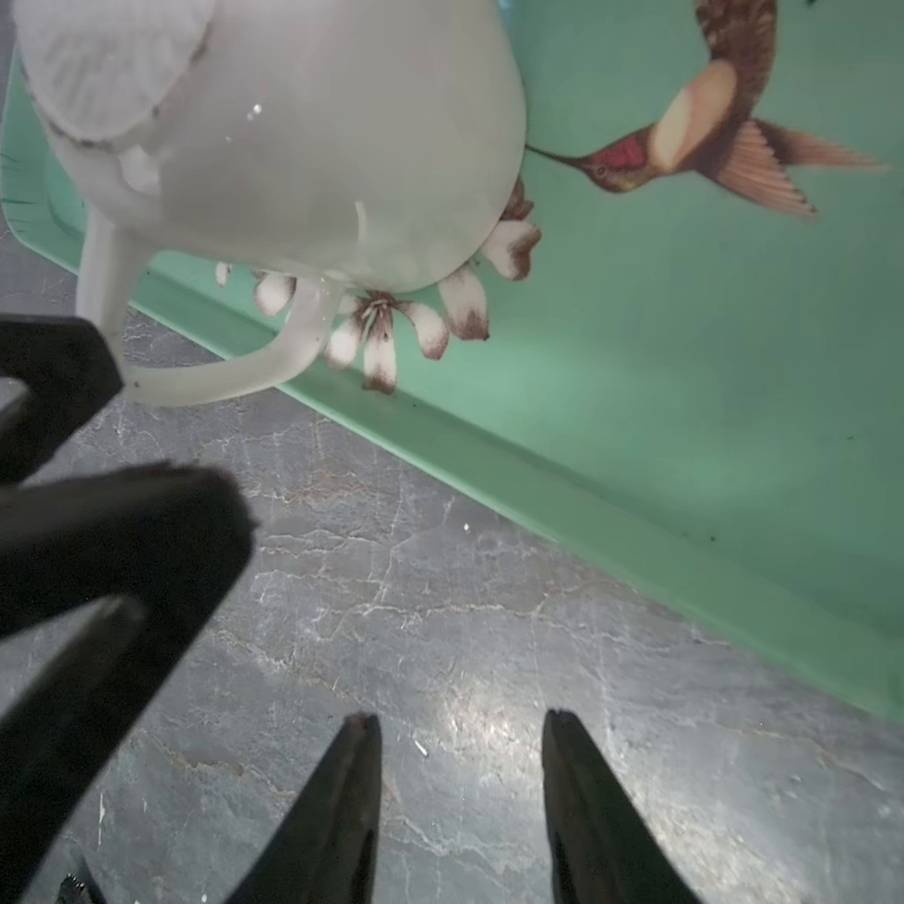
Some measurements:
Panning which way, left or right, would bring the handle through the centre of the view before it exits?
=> left
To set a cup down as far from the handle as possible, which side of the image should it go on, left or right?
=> right
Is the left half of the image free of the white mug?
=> no
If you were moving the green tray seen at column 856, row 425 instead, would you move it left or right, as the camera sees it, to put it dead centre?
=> left
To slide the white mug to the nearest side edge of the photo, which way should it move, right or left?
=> left
